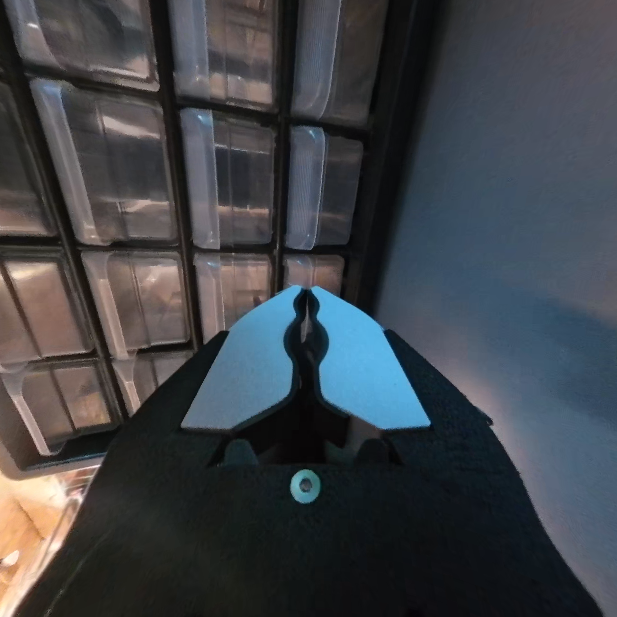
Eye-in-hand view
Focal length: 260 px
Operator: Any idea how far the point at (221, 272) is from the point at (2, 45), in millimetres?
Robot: 100 mm.
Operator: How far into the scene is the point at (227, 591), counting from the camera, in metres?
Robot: 0.038 m.
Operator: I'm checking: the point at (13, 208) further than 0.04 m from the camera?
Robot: Yes.
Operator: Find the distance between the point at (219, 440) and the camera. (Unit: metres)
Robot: 0.061 m.
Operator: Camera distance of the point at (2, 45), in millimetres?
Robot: 84 mm.
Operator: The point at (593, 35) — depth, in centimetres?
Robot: 6.7 cm.
